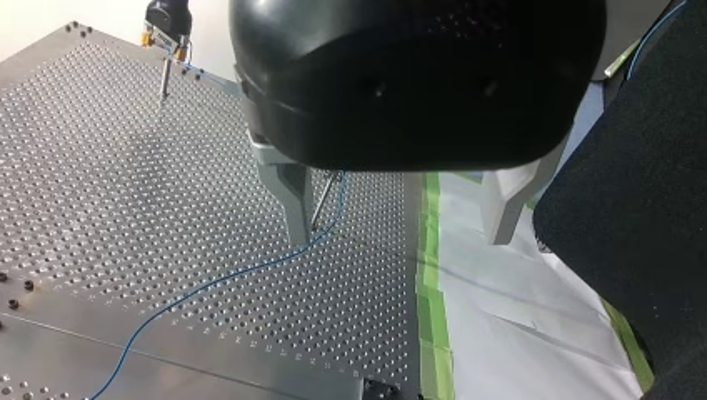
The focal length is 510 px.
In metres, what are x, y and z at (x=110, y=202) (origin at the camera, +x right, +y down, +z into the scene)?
(-0.360, -0.019, 0.737)

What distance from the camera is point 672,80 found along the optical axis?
92.5cm

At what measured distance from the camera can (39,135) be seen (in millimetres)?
784

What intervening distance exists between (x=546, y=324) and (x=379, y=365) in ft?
1.24

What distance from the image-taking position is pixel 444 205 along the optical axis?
1083 millimetres

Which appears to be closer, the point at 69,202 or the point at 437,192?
the point at 69,202

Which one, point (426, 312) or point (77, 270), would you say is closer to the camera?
point (77, 270)

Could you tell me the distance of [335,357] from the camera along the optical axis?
0.68 m

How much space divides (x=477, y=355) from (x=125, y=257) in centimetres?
52.9

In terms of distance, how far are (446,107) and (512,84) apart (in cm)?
1.1

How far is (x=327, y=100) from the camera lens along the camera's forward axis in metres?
0.08

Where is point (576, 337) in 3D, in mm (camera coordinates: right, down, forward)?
(390, 219, 916)

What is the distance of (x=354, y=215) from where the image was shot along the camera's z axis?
0.93m

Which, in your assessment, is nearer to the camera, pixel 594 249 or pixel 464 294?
pixel 464 294

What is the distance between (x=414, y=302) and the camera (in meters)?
0.82

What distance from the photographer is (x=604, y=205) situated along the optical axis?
3.434 ft

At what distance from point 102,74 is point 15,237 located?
0.45m

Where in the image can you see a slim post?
(320, 204)

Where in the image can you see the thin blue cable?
(227, 277)
